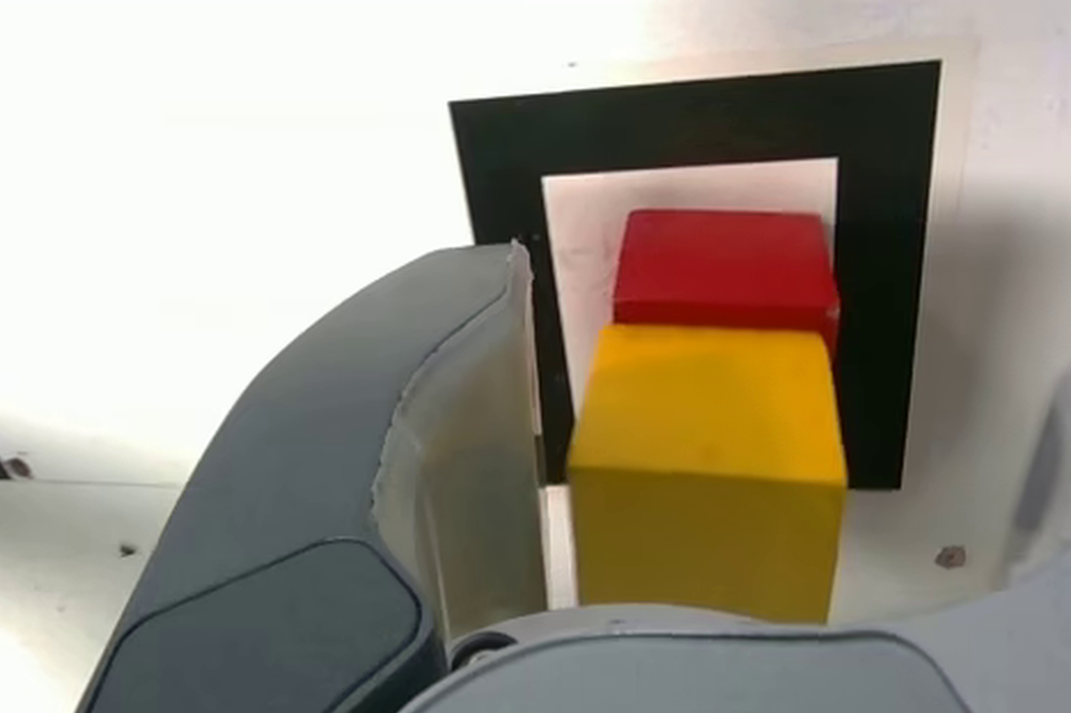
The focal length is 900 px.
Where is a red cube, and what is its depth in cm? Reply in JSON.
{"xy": [696, 267], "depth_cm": 17.2}
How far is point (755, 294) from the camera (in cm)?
16.2
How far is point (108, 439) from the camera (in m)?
0.27
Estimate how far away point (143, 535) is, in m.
0.29
